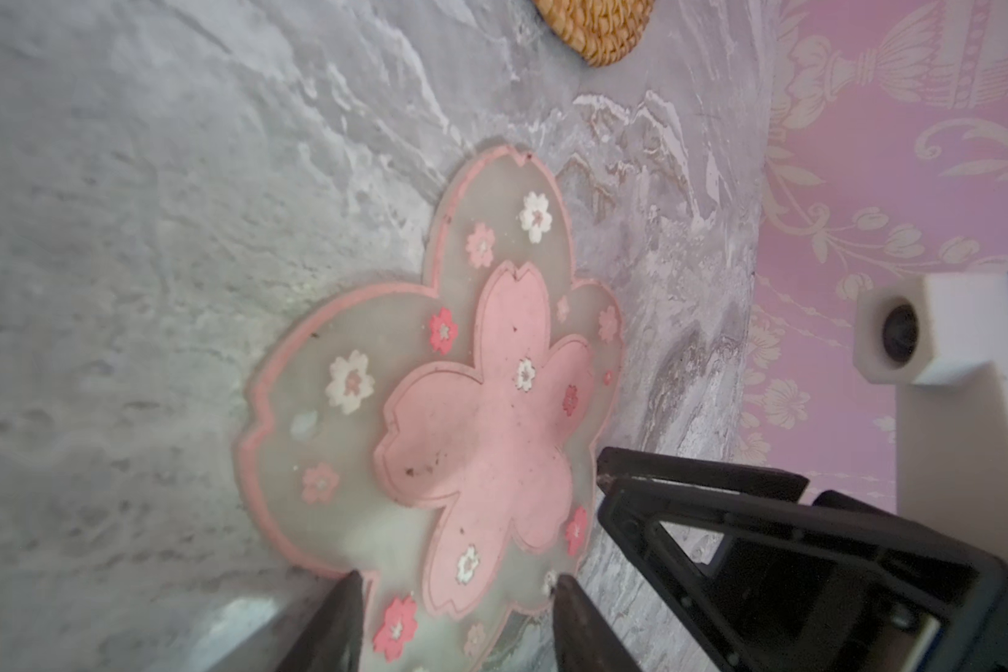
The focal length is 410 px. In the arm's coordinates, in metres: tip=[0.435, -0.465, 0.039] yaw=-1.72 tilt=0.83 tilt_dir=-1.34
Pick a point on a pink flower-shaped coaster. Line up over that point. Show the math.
Pink flower-shaped coaster: at (433, 397)
Spot straight below the gripper: (403, 561)
Offset right in the picture ~ 0.010 m
Offset up in the picture ~ 0.039 m
Picture right, in the arm's axes = (cos(yaw), sin(yaw)) = (cos(-1.72), sin(-1.72)) = (-0.149, -0.989)
Picture up, in the arm's axes = (-sin(yaw), cos(yaw)) = (0.989, -0.149)
Move = offset right * picture right + offset up * picture up = 0.010 * (-0.149, -0.989) + 0.039 * (0.989, -0.149) = (0.037, -0.016) m
Goal = tip + move = (0.435, -0.465) + (0.037, -0.016) = (0.472, -0.481) m
Length of the move = sqrt(0.037**2 + (-0.016)**2) = 0.040 m
Lined up to begin with (within 0.02 m)? 0.040 >= 0.02, so no
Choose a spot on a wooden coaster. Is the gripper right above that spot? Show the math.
Wooden coaster: at (601, 26)
Spot straight below the gripper: (403, 561)
Offset right in the picture ~ 0.077 m
Offset up in the picture ~ 0.140 m
Picture right, in the arm's axes = (cos(yaw), sin(yaw)) = (cos(-1.72), sin(-1.72)) = (-0.149, -0.989)
Picture up, in the arm's axes = (-sin(yaw), cos(yaw)) = (0.989, -0.149)
Move = offset right * picture right + offset up * picture up = 0.077 * (-0.149, -0.989) + 0.140 * (0.989, -0.149) = (0.127, -0.097) m
Goal = tip + move = (0.435, -0.465) + (0.127, -0.097) = (0.562, -0.562) m
Length of the move = sqrt(0.127**2 + (-0.097)**2) = 0.160 m
Lined up (within 0.02 m)? 0.160 >= 0.02, so no
